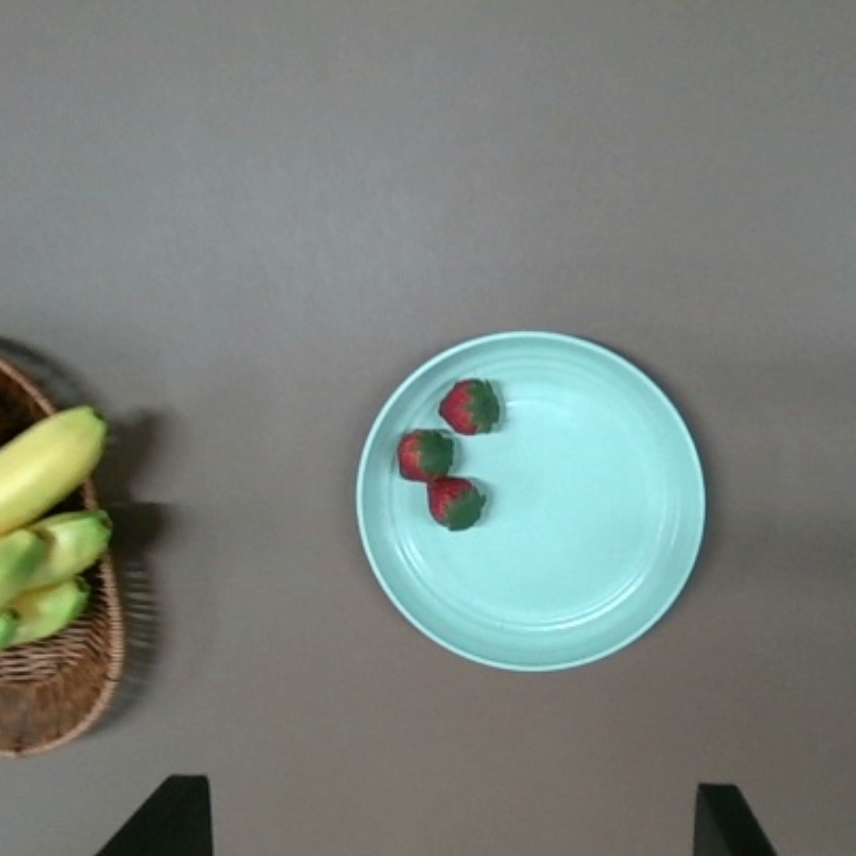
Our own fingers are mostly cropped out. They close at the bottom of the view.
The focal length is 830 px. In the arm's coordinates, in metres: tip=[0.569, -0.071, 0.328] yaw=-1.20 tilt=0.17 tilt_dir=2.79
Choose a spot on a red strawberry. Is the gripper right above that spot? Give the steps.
Red strawberry: at (468, 408)
Going straight down, the gripper lands at: (552, 502)
Offset right in the image ~ -0.044 m
Offset up in the image ~ 0.058 m
Image right, in the arm's axes = (cos(yaw), sin(yaw)) = (cos(-1.20), sin(-1.20)) = (0.362, -0.932)
Image up, in the arm's axes = (-sin(yaw), cos(yaw)) = (0.932, 0.362)
Move = offset right * image right + offset up * image up = -0.044 * (0.362, -0.932) + 0.058 * (0.932, 0.362) = (0.038, 0.062) m
Target = tip + move = (0.569, -0.071) + (0.038, 0.062) = (0.607, -0.009) m
Distance to move = sqrt(0.038**2 + 0.062**2) = 0.073 m
Lined up (within 0.02 m)? 0.073 >= 0.02, so no
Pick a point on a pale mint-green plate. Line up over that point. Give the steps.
Pale mint-green plate: at (576, 557)
Going straight down, the gripper lands at: (552, 502)
Offset right in the image ~ 0.015 m
Offset up in the image ~ -0.034 m
Image right, in the arm's axes = (cos(yaw), sin(yaw)) = (cos(-1.20), sin(-1.20)) = (0.362, -0.932)
Image up, in the arm's axes = (-sin(yaw), cos(yaw)) = (0.932, 0.362)
Move = offset right * image right + offset up * image up = 0.015 * (0.362, -0.932) + (-0.034) * (0.932, 0.362) = (-0.026, -0.026) m
Target = tip + move = (0.569, -0.071) + (-0.026, -0.026) = (0.543, -0.097) m
Distance to move = sqrt((-0.026)**2 + (-0.026)**2) = 0.037 m
Lined up before the move (within 0.02 m)? 0.037 >= 0.02, so no
